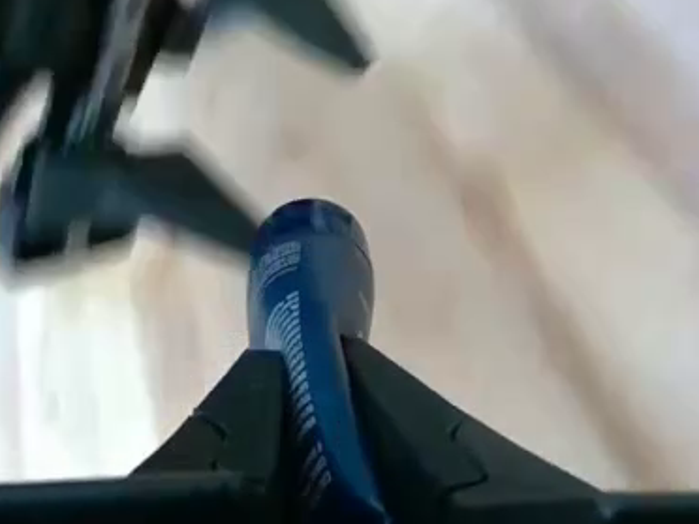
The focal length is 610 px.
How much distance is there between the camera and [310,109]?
0.898 feet

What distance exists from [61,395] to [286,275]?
0.30m

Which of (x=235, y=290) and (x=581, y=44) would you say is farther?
(x=235, y=290)

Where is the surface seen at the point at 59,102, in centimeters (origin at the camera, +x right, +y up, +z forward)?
(-8.7, 4.8, 17.0)

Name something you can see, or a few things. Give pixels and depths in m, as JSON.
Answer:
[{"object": "dark blue tube", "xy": [305, 316], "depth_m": 0.105}]

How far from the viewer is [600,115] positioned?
193mm

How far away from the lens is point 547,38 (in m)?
0.21

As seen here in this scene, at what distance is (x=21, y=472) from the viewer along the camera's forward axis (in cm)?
36.8

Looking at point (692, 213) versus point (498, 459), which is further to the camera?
point (692, 213)

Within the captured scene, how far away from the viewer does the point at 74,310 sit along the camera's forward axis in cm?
37.0

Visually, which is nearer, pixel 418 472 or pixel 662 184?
pixel 418 472

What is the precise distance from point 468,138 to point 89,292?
0.844 feet

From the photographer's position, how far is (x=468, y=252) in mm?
209

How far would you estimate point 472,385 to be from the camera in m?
0.20

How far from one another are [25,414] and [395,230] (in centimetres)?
30.2

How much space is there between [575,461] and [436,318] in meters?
0.06

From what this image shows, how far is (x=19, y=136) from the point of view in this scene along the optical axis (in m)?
0.51

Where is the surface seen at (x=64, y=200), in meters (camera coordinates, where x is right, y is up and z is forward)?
(-0.083, 0.018, 0.167)
